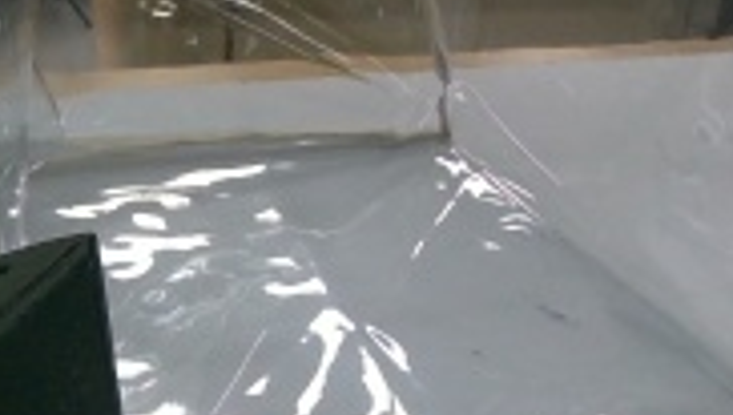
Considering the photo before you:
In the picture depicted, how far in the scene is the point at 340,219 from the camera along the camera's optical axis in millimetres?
327

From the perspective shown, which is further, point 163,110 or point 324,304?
point 163,110

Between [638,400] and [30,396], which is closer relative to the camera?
[30,396]

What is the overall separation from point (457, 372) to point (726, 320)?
9.8 centimetres

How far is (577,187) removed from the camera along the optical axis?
0.367 metres

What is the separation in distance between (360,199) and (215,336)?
0.347 ft

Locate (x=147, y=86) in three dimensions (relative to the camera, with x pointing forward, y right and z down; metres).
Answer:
(0.456, -0.109, -0.060)

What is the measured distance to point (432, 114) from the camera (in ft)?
1.454

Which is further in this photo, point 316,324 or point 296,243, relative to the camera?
point 296,243

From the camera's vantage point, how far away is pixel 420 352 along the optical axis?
0.250 meters

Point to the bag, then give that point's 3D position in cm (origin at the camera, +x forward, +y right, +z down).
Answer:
(404, 352), at (25.0, 1.2, 4.2)

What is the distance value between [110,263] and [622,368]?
164 mm

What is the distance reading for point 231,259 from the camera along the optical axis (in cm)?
29.5

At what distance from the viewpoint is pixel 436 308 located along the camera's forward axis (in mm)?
272

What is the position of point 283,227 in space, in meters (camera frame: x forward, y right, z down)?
(0.318, -0.029, 0.008)

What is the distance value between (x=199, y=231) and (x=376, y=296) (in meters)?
0.073

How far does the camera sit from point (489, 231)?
0.324m

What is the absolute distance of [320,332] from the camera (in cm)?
25.7
